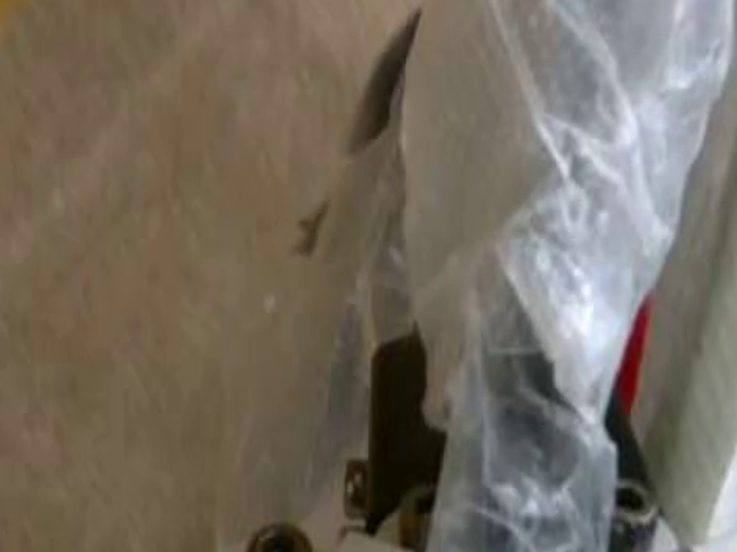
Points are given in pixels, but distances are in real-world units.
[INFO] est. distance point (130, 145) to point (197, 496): 195mm
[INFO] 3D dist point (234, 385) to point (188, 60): 203mm
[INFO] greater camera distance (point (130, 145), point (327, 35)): point (327, 35)
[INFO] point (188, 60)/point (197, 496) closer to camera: point (197, 496)
